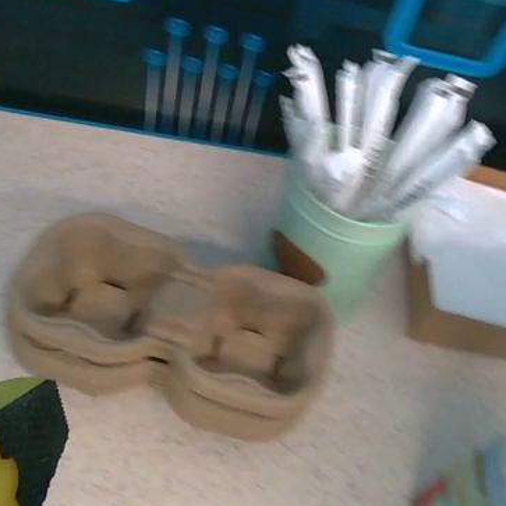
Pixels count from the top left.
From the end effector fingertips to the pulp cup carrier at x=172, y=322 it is 28 cm.
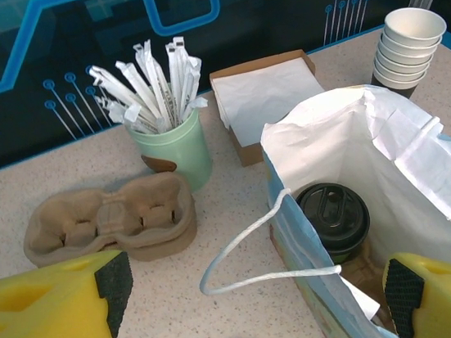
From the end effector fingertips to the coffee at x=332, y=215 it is 29 cm.
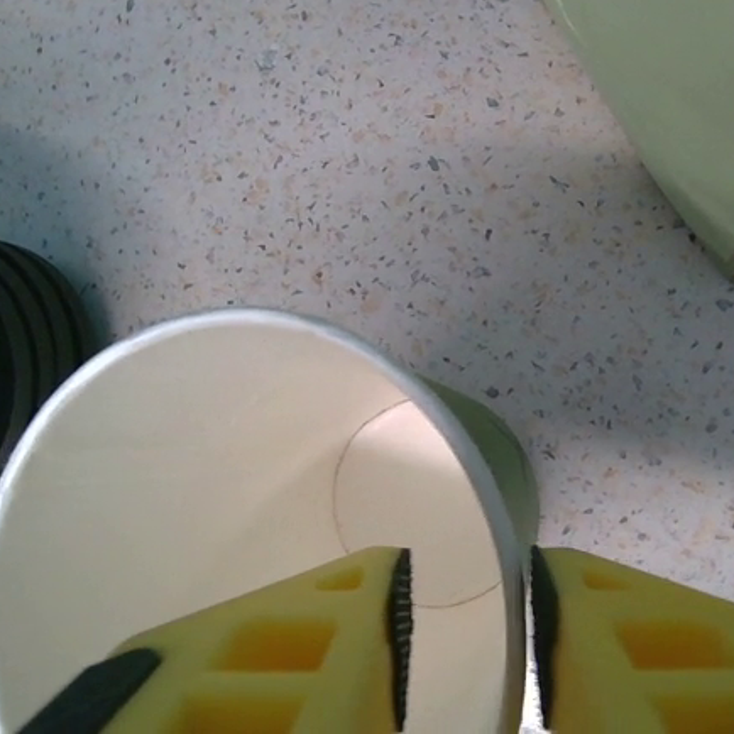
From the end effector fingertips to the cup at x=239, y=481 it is 8 cm.
